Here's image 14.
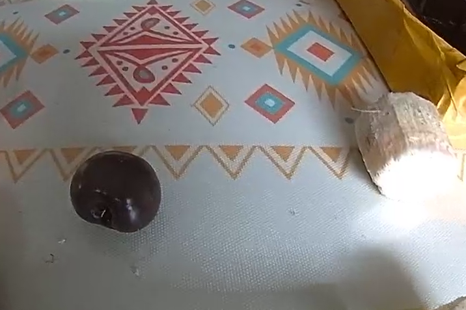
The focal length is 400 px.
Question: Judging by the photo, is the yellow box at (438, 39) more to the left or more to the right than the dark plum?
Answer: right

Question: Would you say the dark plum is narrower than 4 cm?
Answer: yes

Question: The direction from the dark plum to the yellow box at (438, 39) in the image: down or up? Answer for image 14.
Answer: up

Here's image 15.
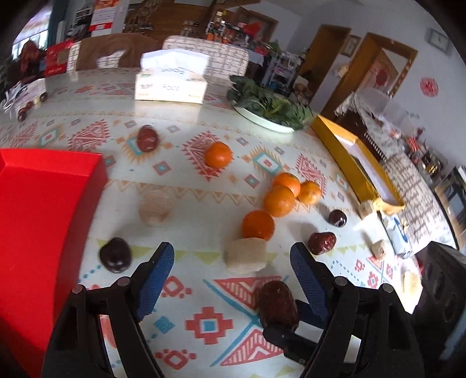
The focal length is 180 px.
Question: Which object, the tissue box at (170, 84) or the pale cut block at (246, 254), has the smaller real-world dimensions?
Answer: the pale cut block

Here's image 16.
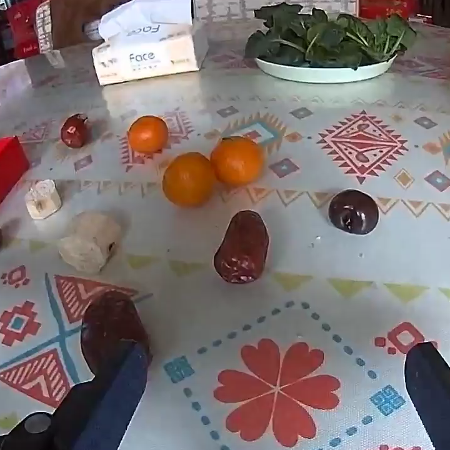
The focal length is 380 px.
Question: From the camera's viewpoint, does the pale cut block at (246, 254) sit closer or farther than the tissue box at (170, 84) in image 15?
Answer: closer

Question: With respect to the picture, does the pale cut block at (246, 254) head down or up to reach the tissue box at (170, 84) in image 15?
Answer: up

